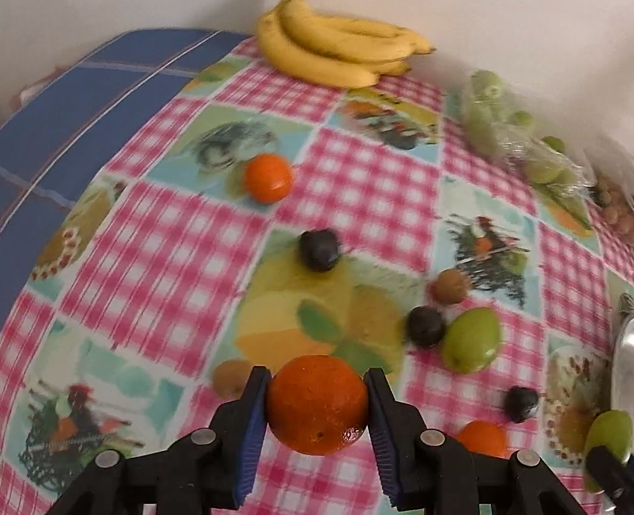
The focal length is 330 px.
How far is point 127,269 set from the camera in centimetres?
20.7

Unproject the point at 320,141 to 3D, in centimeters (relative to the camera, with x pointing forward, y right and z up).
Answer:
(29.7, 0.3, 11.1)

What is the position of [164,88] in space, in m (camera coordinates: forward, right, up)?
(0.326, -0.181, 0.209)

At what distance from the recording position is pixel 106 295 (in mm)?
194

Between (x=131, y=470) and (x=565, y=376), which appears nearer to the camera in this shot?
(x=131, y=470)

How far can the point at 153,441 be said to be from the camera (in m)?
0.153

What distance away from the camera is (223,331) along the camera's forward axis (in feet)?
0.643

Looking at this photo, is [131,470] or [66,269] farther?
[66,269]

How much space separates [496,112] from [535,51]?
129 millimetres

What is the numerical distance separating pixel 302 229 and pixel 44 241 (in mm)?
222

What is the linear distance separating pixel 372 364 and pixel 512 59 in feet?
1.483

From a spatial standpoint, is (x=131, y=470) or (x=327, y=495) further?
(x=327, y=495)

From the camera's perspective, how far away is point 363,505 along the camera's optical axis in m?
0.152

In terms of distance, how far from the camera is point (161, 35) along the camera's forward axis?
1.375ft

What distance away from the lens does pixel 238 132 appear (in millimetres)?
290

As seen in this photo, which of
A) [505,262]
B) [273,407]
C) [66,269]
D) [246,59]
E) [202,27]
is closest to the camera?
[273,407]

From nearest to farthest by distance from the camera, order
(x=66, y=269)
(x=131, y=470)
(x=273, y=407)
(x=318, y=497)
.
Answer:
(x=131, y=470) → (x=273, y=407) → (x=318, y=497) → (x=66, y=269)

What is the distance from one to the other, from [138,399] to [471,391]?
0.224 metres

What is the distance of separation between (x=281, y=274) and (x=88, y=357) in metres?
0.147

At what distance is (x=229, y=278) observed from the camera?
0.706 ft

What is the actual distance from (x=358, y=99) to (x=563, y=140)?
1.141 ft

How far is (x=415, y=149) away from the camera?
0.313m

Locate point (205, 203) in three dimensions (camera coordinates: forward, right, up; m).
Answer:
(0.244, -0.087, 0.044)
